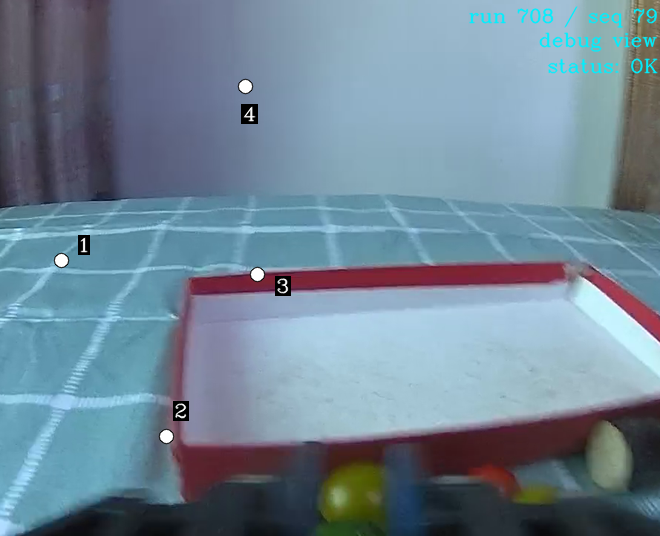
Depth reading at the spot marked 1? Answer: 20 in
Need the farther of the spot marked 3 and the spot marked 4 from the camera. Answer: the spot marked 4
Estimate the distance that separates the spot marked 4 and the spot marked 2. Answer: 46 in
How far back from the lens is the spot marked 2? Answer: 11 in
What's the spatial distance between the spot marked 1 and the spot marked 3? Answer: 10 in
